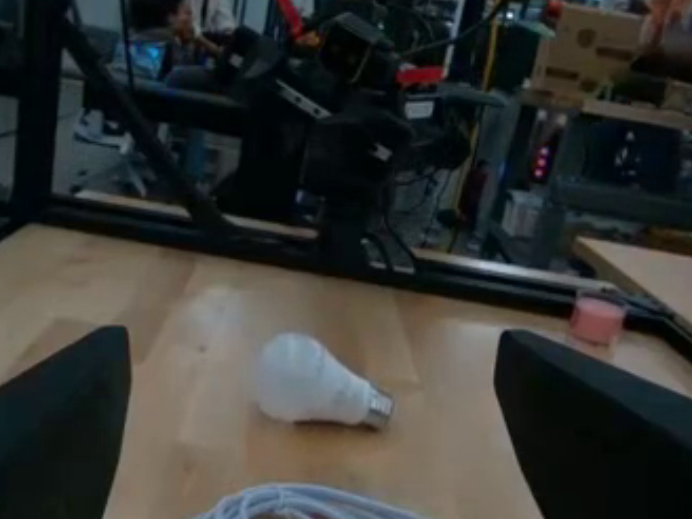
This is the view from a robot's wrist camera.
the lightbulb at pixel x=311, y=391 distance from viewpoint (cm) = 45
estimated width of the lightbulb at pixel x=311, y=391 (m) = 0.05
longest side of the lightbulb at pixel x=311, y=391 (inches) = 3
